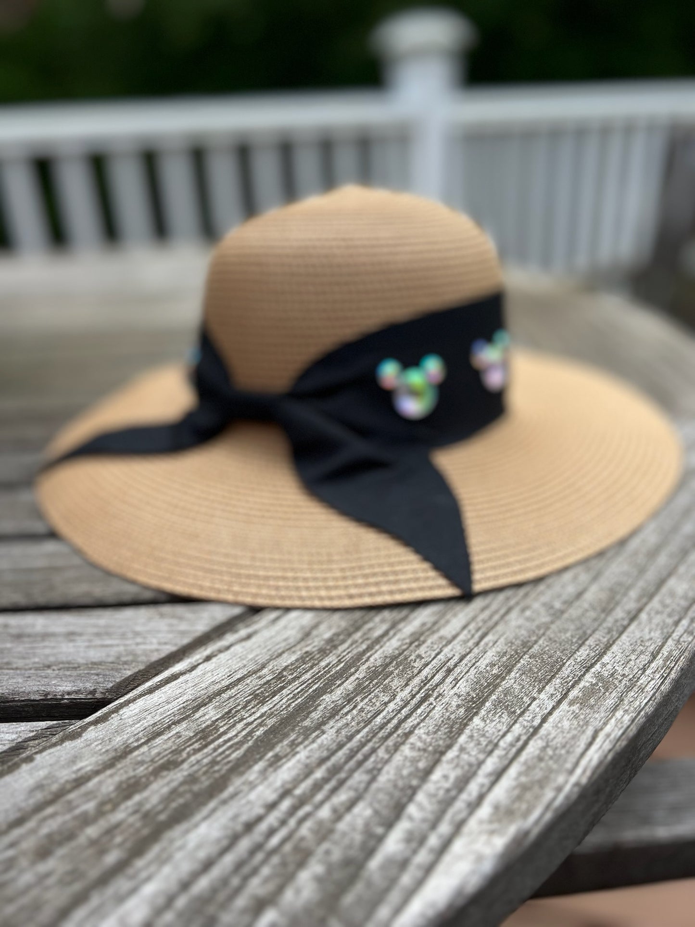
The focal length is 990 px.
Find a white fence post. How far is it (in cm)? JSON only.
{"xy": [425, 83], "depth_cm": 140.9}
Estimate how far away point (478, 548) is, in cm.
49.2
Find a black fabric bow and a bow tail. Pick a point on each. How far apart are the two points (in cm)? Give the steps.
Black fabric bow: pixel (356, 427), depth ≈ 54.1 cm
Bow tail: pixel (381, 489), depth ≈ 51.7 cm
Offset in the image plane ≈ 3.6 cm
Depth offset = 54.1 - 51.7 = 2.4 cm
Distance = sqrt(offset in the image plane^2 + depth offset^2) = sqrt(3.6^2 + 2.4^2) = 4.3 cm
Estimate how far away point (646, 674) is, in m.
0.426
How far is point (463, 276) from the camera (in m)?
0.551
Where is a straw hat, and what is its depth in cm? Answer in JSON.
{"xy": [250, 470], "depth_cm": 55.0}
